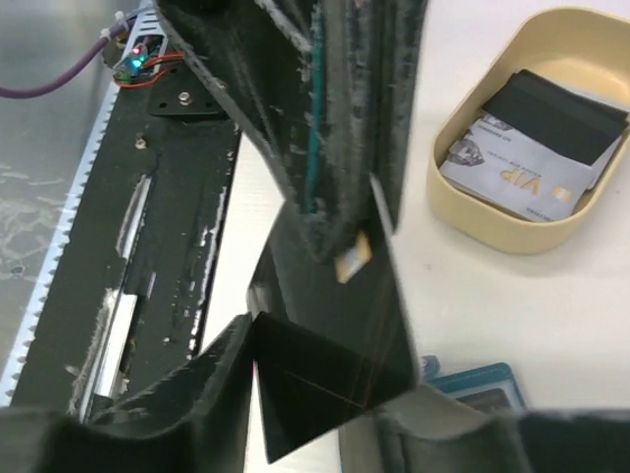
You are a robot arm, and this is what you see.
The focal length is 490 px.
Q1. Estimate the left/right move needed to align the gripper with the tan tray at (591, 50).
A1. About 0.223 m right.

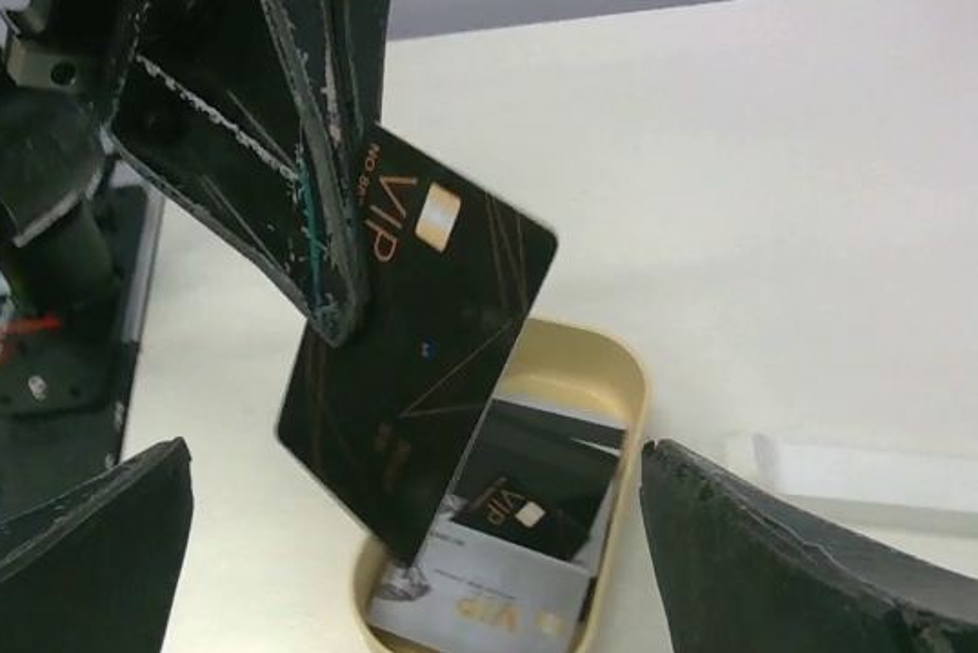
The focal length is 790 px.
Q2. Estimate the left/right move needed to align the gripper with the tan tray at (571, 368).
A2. About 0.081 m right.

